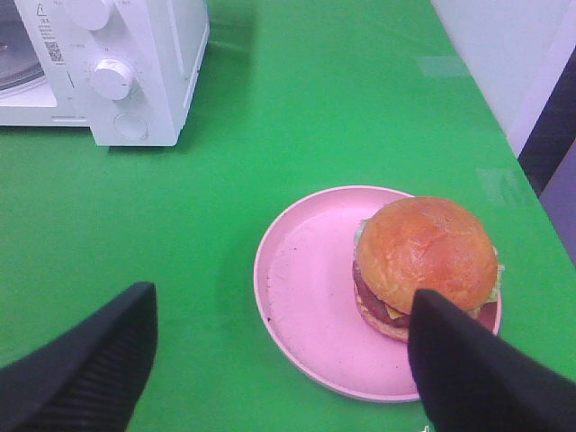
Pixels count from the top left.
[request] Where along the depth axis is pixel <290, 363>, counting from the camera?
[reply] It's roughly 0.363 m from the lens.
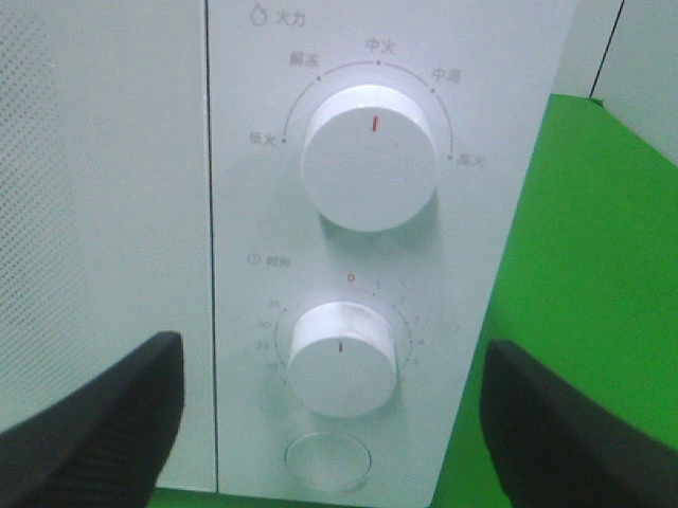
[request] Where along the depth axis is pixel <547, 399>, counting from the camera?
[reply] It's roughly 0.093 m from the lens.
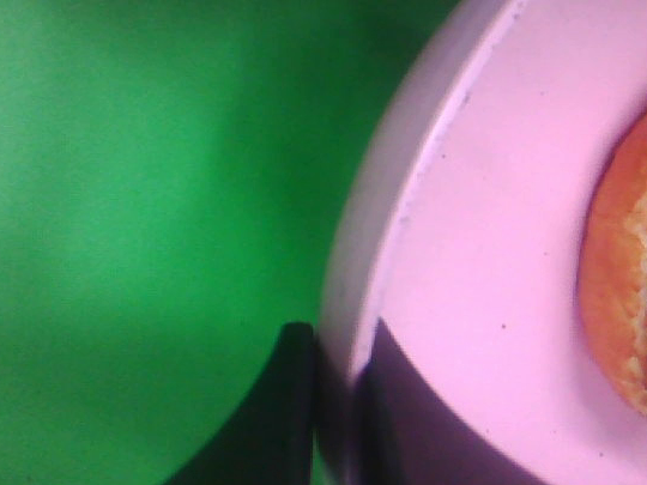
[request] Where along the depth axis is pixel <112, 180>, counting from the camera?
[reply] It's roughly 0.190 m from the lens.
